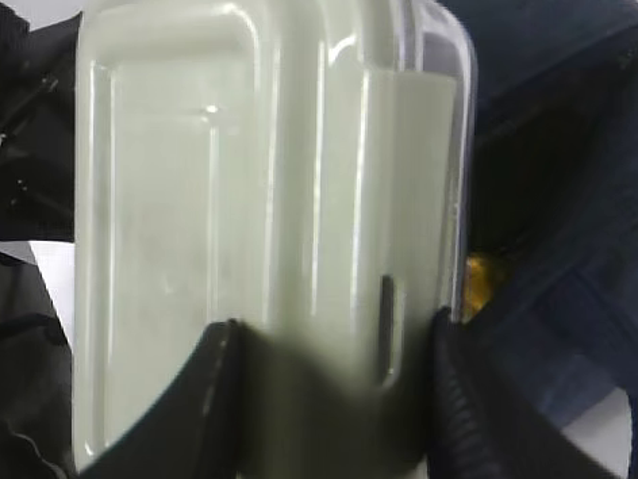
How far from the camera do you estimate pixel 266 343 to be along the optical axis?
10.9 cm

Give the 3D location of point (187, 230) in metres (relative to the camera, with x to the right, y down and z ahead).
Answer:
(-0.026, -0.002, 0.132)

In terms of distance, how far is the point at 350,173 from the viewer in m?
0.100

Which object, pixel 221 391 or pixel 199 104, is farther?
pixel 199 104

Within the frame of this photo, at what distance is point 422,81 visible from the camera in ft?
0.329

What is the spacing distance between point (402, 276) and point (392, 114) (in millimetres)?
25

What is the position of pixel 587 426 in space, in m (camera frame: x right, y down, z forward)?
(0.129, 0.090, 0.319)

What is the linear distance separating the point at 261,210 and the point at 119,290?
0.060 metres

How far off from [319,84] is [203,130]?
0.032 meters

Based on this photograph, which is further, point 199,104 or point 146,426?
point 199,104

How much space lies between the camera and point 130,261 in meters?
0.149

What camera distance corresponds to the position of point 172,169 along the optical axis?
0.135m

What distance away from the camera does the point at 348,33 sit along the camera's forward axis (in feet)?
0.326

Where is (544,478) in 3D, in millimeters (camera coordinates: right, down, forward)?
(24, 25, 71)

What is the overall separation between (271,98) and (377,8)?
22 millimetres

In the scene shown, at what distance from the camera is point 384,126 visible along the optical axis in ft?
0.322

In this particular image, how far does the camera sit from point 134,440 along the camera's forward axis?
80mm

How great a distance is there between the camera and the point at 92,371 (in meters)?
0.160

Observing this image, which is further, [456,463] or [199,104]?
[199,104]

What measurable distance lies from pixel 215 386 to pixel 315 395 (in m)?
0.020
